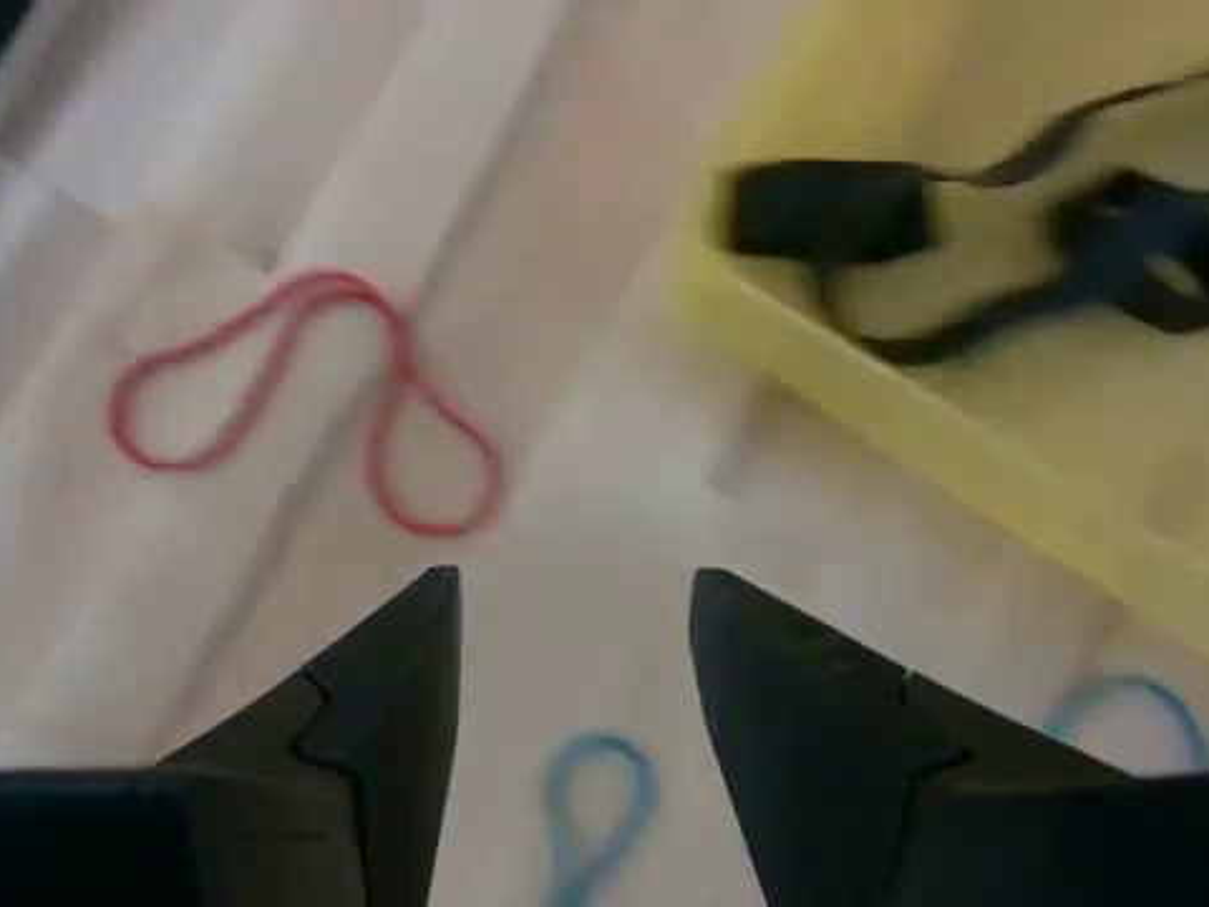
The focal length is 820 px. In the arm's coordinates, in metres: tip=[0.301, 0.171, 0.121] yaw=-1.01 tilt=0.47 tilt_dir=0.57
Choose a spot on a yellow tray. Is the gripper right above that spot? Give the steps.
Yellow tray: pixel (1112, 432)
Going straight down, the gripper lands at: (546, 584)
Error right in the picture ≈ 0.157 m
Error up in the picture ≈ 0.041 m
Picture right, in the arm's axes = (cos(yaw), sin(yaw)) = (cos(-1.01), sin(-1.01)) = (0.532, -0.847)
Picture up, in the arm's axes = (-sin(yaw), cos(yaw)) = (0.847, 0.532)
Move = error right * picture right + error up * picture up = 0.157 * (0.532, -0.847) + 0.041 * (0.847, 0.532) = (0.118, -0.111) m
Goal = tip + move = (0.301, 0.171) + (0.118, -0.111) = (0.419, 0.060) m
Distance to move = sqrt(0.118^2 + (-0.111)^2) = 0.162 m
Lined up (within 0.02 m)? 0.162 >= 0.02, so no
